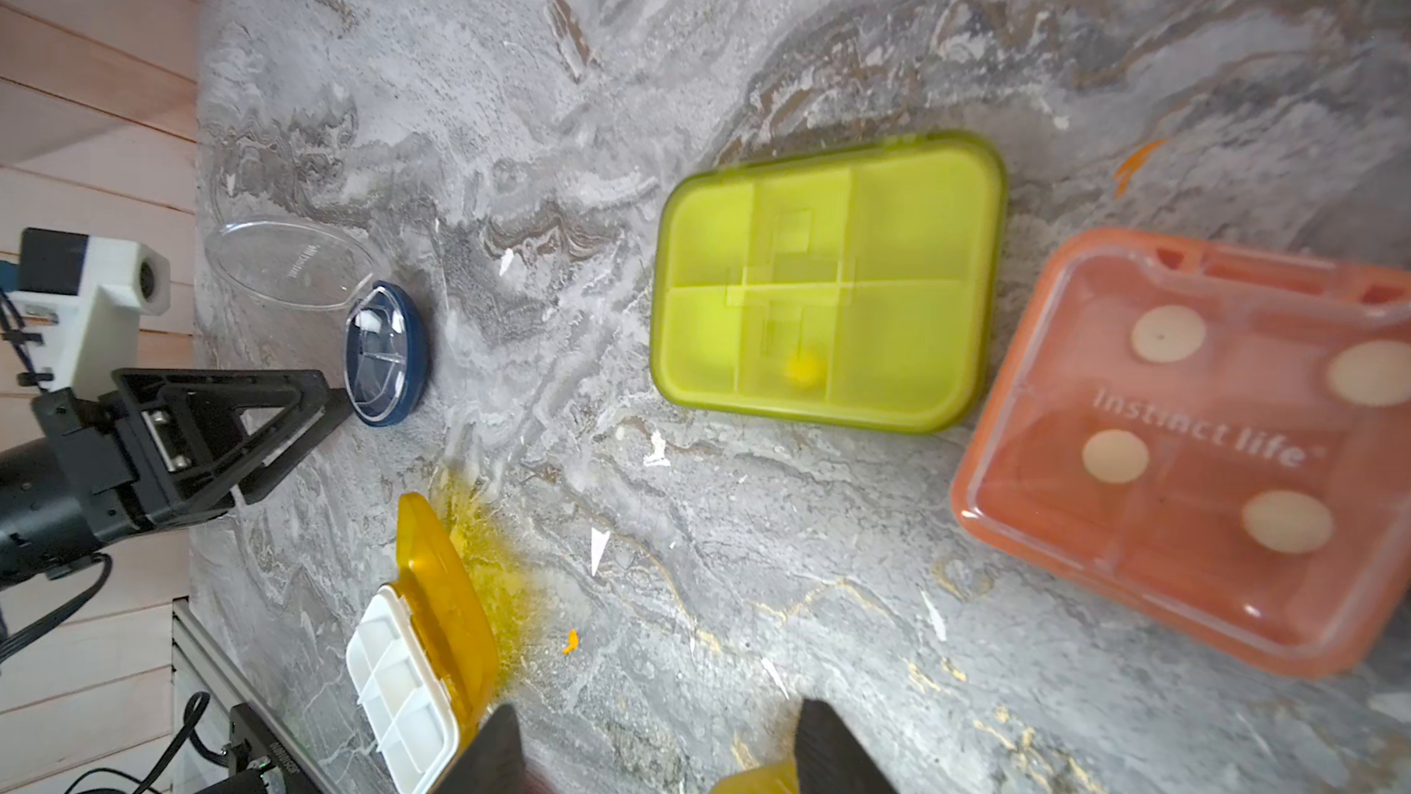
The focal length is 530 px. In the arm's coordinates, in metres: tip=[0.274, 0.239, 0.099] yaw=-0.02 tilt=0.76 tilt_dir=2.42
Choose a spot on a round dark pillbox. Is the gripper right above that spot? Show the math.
Round dark pillbox: at (389, 357)
Spot straight below the gripper: (832, 607)
Error right in the picture ≈ -0.229 m
Error up in the picture ≈ 0.086 m
Picture right, in the arm's axes = (cos(yaw), sin(yaw)) = (cos(-0.02), sin(-0.02)) = (1.000, -0.020)
Picture up, in the arm's axes = (-sin(yaw), cos(yaw)) = (0.020, 1.000)
Move = error right * picture right + error up * picture up = -0.229 * (1.000, -0.020) + 0.086 * (0.020, 1.000) = (-0.227, 0.091) m
Goal = tip + move = (0.274, 0.239) + (-0.227, 0.091) = (0.047, 0.330) m
Distance to move = sqrt((-0.227)^2 + 0.091^2) = 0.245 m
Lined up (within 0.02 m)? 0.245 >= 0.02, so no
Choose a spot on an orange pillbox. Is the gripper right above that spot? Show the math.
Orange pillbox: at (1217, 451)
Spot straight below the gripper: (832, 607)
Error right in the picture ≈ 0.082 m
Error up in the picture ≈ 0.049 m
Picture right, in the arm's axes = (cos(yaw), sin(yaw)) = (cos(-0.02), sin(-0.02)) = (1.000, -0.020)
Picture up, in the arm's axes = (-sin(yaw), cos(yaw)) = (0.020, 1.000)
Move = error right * picture right + error up * picture up = 0.082 * (1.000, -0.020) + 0.049 * (0.020, 1.000) = (0.083, 0.047) m
Goal = tip + move = (0.274, 0.239) + (0.083, 0.047) = (0.357, 0.286) m
Distance to move = sqrt(0.083^2 + 0.047^2) = 0.095 m
Lined up (within 0.02 m)? 0.095 >= 0.02, so no
